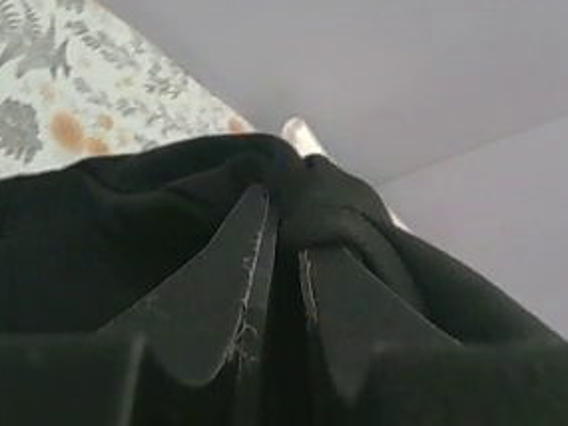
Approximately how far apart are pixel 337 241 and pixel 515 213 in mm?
969

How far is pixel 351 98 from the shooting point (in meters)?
1.027

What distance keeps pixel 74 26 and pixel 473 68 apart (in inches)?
19.35

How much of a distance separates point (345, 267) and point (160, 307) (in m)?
0.026

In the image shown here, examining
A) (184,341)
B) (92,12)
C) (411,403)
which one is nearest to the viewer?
(411,403)

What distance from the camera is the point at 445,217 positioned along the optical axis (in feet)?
3.624

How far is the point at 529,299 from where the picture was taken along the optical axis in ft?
3.230

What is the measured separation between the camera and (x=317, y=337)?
0.082m

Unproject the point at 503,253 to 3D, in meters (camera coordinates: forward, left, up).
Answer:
(1.031, -0.286, -0.052)

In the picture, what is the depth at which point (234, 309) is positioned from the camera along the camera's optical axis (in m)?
0.090

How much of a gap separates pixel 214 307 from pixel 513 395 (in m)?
0.061

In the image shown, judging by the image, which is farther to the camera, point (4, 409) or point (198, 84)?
point (198, 84)

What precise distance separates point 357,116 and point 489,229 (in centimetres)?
23.3

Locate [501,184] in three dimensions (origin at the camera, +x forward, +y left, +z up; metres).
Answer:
(1.071, -0.297, 0.040)

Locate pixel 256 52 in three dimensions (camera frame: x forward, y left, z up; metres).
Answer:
(0.950, 0.034, 0.198)

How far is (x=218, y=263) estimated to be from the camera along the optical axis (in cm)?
10.6

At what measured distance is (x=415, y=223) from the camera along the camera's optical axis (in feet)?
3.713

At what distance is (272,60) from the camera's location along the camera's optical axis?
965 mm

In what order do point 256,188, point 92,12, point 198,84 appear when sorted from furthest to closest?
point 198,84, point 92,12, point 256,188

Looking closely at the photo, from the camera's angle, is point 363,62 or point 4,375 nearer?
point 4,375

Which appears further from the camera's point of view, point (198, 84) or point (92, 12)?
point (198, 84)

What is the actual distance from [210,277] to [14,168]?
626 millimetres

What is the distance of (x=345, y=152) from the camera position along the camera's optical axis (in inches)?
44.31
